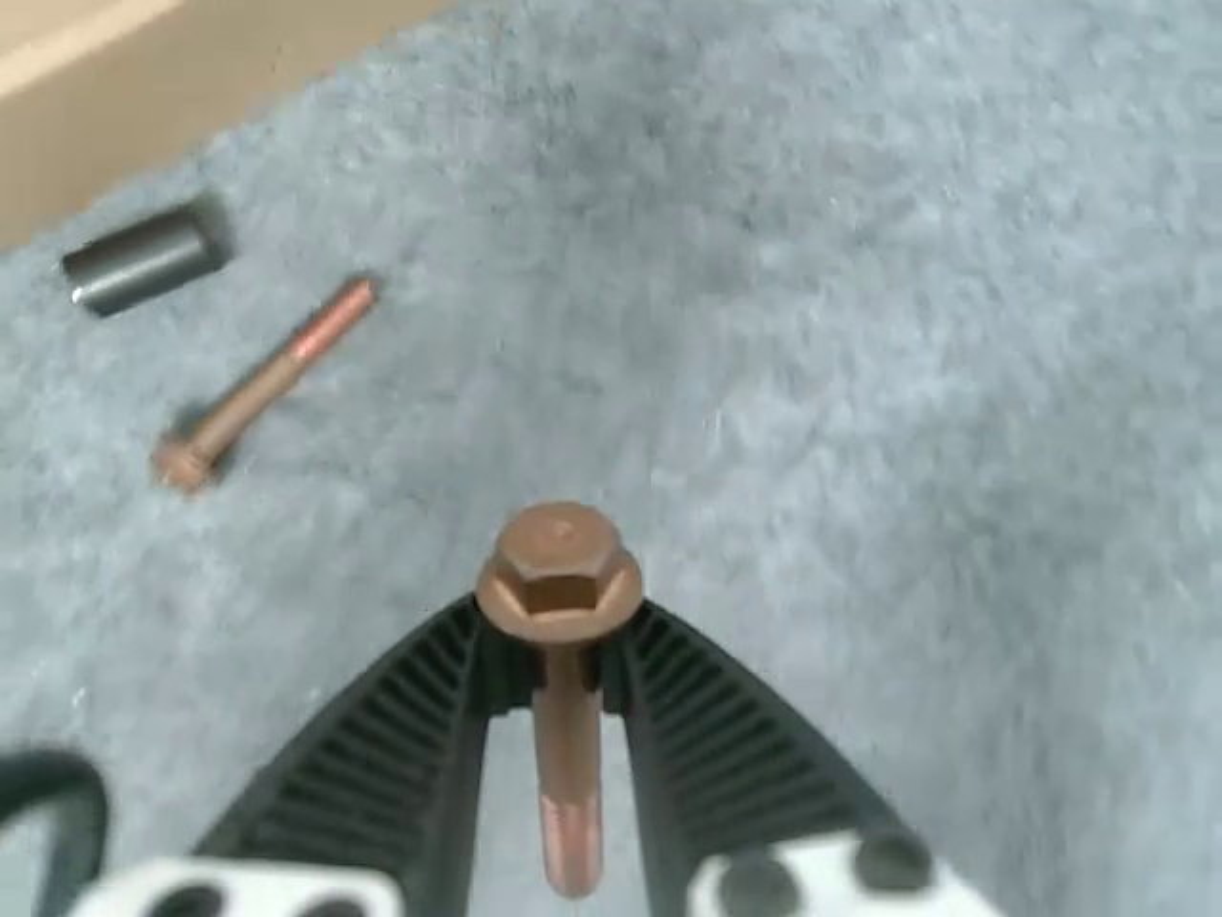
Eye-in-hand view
The maximum extent of the dark sleeve is roughly 42 mm.
Of the two, the copper bolt and the dark sleeve, the one nearest the camera is the copper bolt.
The vector from the copper bolt near [558, 660] to the dark sleeve near [144, 258] has a length of 170 mm.
